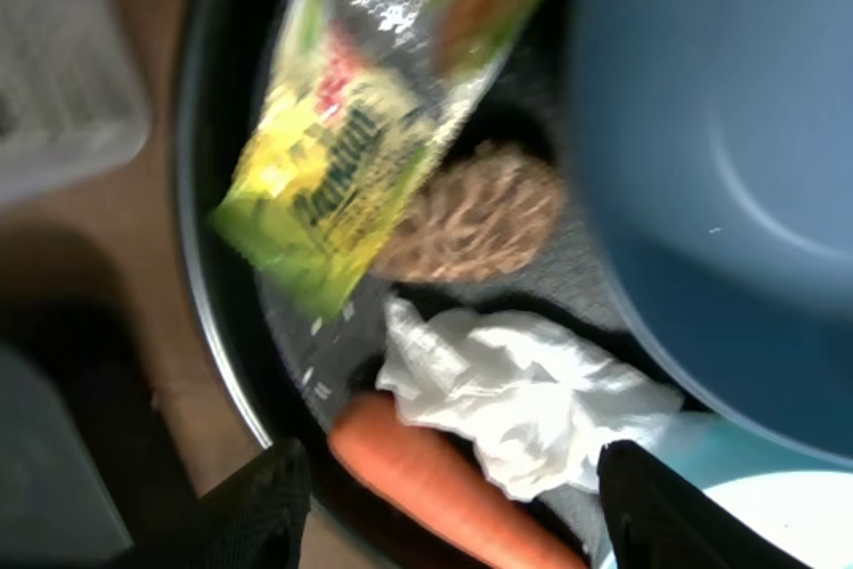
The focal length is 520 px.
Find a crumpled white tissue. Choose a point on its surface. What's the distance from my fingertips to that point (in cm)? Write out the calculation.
Where the fingertips would meet: at (452, 467), depth ≈ 9.5 cm
Crumpled white tissue: at (526, 394), depth ≈ 17.7 cm
Ahead = object depth - fingertip depth = 17.7 - 9.5 = 8.2 cm
Right of the fingertips ≈ 2.5 cm
Down from the fingertips ≈ 0.4 cm
Straight-line distance = √(ahead² + right² + down²) = √(8.2² + 2.5² + 0.4²) = 8.6 cm
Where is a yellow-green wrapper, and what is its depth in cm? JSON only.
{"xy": [351, 155], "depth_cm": 14.8}
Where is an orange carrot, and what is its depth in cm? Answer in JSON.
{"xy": [455, 490], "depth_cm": 19.4}
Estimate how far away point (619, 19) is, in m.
0.132
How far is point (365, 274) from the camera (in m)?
0.185
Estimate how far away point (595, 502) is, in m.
0.215
